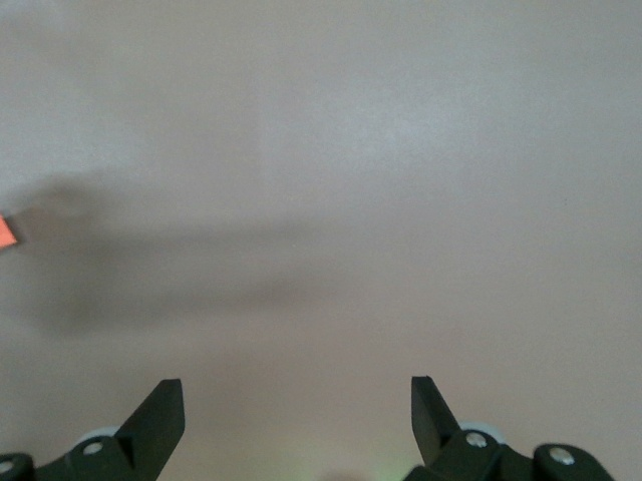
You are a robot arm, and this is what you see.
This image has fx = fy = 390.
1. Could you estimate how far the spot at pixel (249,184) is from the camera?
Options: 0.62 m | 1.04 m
0.62 m
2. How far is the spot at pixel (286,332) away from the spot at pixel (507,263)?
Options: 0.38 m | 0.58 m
0.38 m
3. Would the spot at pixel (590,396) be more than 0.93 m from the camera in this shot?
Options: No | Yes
No
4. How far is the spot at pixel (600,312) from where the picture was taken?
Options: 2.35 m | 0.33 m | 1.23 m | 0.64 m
0.64 m
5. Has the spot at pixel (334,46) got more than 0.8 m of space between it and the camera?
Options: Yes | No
No
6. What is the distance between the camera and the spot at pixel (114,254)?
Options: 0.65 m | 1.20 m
0.65 m
